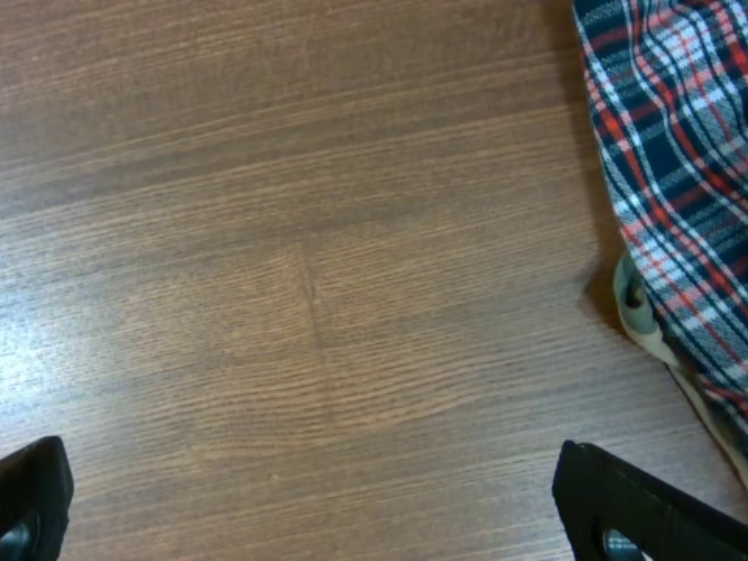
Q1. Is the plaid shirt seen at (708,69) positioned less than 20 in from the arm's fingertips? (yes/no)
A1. yes

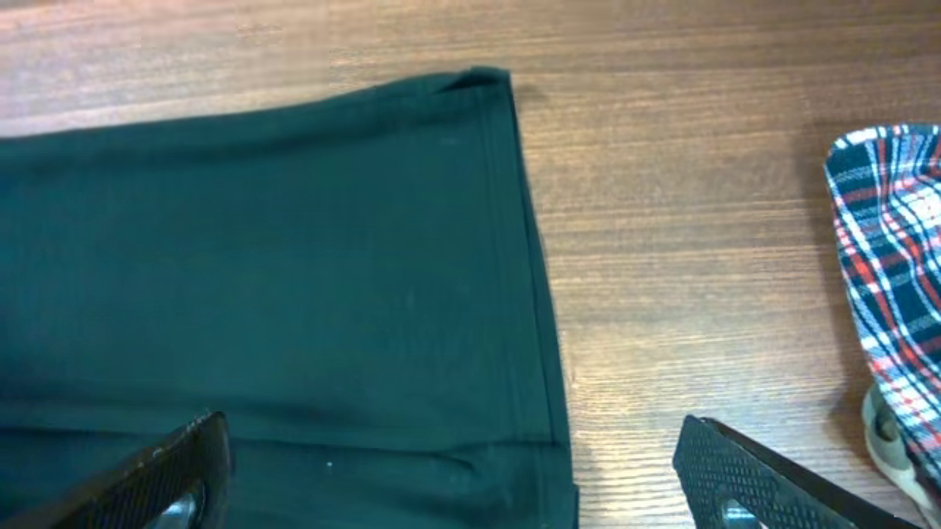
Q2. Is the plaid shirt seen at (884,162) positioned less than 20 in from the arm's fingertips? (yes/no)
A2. yes

